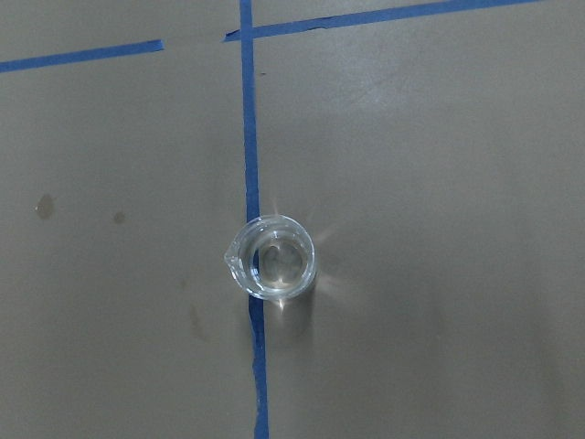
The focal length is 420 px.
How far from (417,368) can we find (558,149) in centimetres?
18.3

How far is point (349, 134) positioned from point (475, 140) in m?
0.09

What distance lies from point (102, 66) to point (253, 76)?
130 millimetres

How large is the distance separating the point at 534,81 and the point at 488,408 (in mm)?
232

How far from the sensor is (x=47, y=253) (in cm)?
32.9

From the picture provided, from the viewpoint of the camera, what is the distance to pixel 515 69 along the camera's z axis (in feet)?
1.03

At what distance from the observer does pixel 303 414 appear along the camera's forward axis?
0.28 m

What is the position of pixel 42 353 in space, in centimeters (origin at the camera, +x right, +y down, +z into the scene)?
(-18.7, 10.1, 31.4)

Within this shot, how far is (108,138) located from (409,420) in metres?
0.31

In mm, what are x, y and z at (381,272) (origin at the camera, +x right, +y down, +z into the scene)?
(62, 38, 297)

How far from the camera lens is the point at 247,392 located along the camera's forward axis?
0.957ft

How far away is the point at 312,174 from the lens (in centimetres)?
31.6

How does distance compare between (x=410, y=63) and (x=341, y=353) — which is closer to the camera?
(x=341, y=353)

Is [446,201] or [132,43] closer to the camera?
[446,201]

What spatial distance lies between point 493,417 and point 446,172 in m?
0.17

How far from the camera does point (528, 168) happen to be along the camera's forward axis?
298 mm

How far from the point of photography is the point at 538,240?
28.9 centimetres

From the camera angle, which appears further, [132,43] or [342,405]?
[132,43]

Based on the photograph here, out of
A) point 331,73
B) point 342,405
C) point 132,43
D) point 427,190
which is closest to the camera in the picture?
point 342,405

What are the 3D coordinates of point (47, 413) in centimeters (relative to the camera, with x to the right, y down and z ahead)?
(-17.9, 14.2, 30.5)

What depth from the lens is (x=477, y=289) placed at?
288 millimetres

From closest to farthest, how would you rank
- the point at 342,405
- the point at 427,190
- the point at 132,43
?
1. the point at 342,405
2. the point at 427,190
3. the point at 132,43

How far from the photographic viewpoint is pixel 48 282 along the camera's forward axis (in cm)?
32.4
